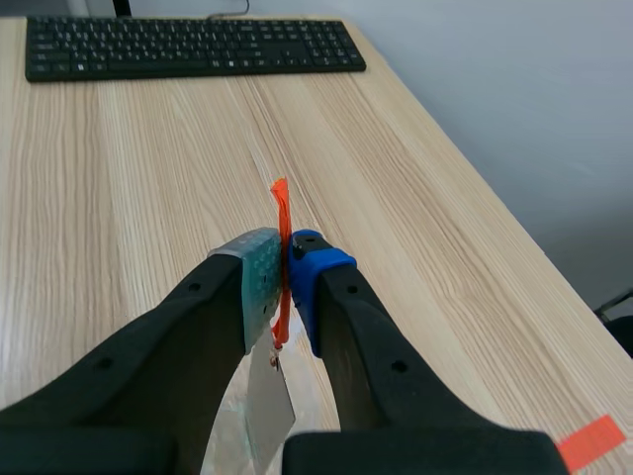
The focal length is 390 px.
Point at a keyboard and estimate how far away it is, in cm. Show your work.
Pixel: (187, 45)
Edge pixels: (26, 49), (357, 49)
Span in the image = 357 − 26 = 331 px
True span ≈ 41.7 cm
Depth = focal length × true span / span in the image = 390 × 41.7 / 331 = 49.1 cm
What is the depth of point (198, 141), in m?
0.420
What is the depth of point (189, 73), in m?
0.478
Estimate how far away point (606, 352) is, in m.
0.350
